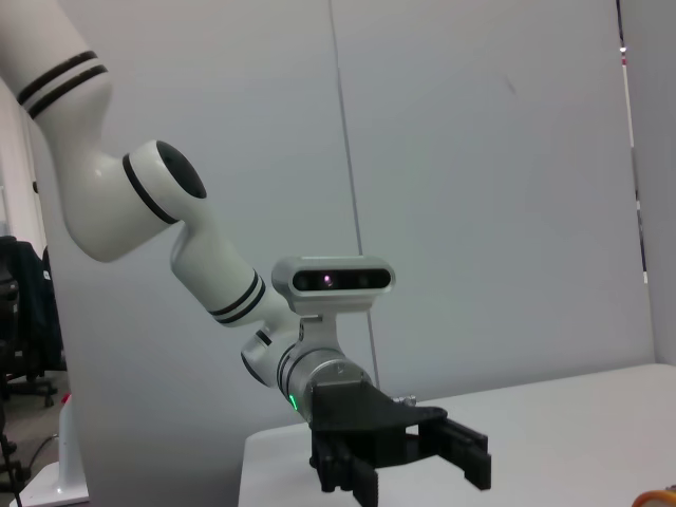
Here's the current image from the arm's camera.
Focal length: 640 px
Distance of pixel (x=518, y=246) from the lens?

92.0 centimetres.

Depth check: which is nearer the camera, pixel (x=6, y=148) or pixel (x=163, y=427)?

Pixel (x=163, y=427).

How far back from the lens is pixel (x=194, y=322)?

85.4 centimetres.

